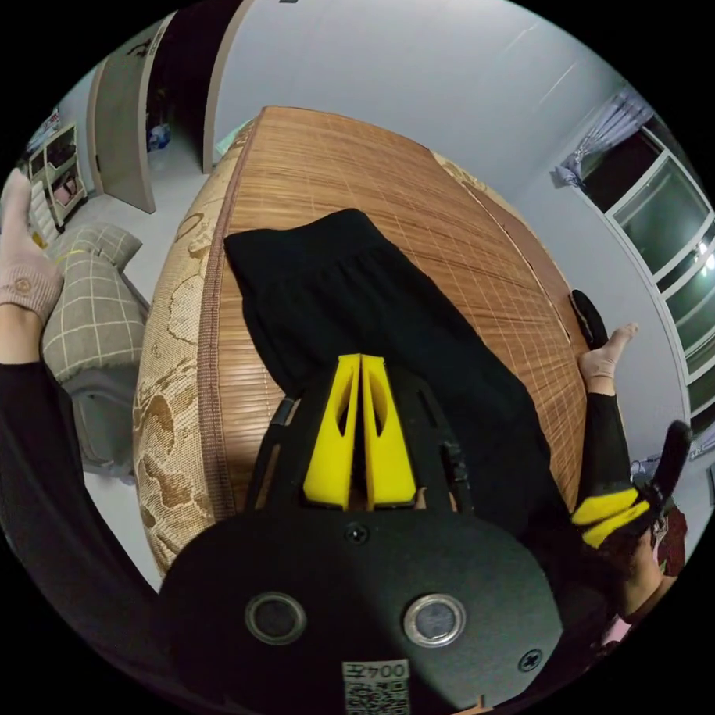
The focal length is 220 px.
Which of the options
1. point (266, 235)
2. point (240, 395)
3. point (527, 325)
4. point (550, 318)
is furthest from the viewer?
point (550, 318)

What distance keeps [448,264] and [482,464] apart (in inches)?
14.20

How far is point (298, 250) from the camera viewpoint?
0.807 feet

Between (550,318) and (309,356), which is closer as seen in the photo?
(309,356)

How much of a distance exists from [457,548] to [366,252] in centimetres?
31.1

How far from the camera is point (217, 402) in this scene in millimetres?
161

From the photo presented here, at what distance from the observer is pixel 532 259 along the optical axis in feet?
2.539

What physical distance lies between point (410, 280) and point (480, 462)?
9.91 inches

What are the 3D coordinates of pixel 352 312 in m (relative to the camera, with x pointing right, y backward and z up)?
(-0.005, -0.233, 0.047)

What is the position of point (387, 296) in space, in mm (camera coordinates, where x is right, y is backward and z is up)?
(37, -264, 75)

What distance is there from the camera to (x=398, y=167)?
0.590 metres

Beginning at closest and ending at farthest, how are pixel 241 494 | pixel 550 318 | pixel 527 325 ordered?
pixel 241 494, pixel 527 325, pixel 550 318

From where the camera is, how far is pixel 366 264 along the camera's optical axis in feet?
0.897

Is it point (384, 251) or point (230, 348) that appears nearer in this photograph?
point (230, 348)

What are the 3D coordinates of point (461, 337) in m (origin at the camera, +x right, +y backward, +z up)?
(0.147, -0.292, 0.028)

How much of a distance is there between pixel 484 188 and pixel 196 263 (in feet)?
5.679

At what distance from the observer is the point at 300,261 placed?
239mm

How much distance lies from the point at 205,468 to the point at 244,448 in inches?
1.49

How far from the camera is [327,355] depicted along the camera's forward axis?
20.5 centimetres

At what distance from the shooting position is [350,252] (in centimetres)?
27.3

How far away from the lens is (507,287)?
1.592 ft

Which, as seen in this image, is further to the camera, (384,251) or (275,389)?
(384,251)

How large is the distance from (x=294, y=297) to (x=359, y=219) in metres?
0.191
